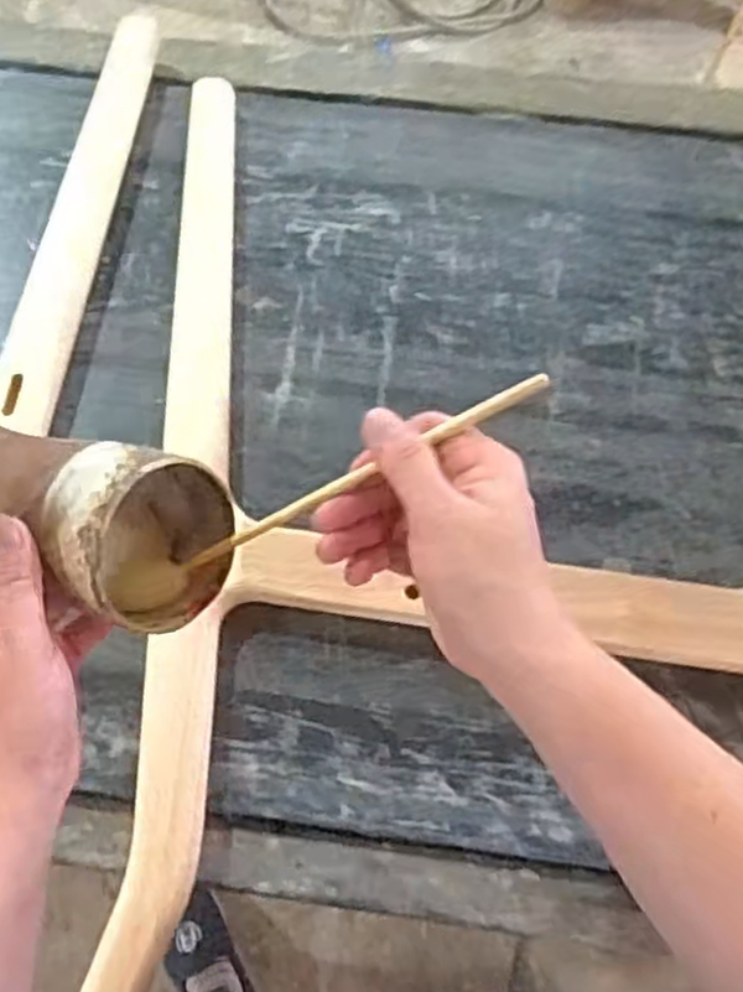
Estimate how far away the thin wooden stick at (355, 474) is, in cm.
40.9
